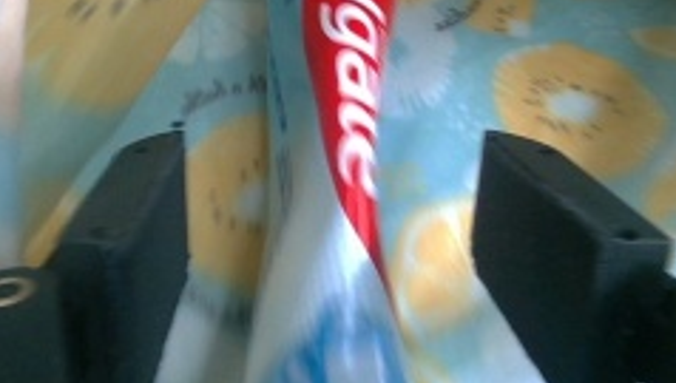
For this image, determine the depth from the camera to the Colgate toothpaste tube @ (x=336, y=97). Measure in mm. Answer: The camera is 122 mm from the Colgate toothpaste tube @ (x=336, y=97).
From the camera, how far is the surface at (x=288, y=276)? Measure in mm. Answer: Around 116 mm.
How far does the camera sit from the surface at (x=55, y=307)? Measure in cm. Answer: 6.1 cm from the camera.
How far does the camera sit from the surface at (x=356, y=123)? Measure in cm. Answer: Somewhere near 12.1 cm.
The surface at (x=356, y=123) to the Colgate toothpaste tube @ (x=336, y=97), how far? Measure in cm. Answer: It comes to 0.7 cm.
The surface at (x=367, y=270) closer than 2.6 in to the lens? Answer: no
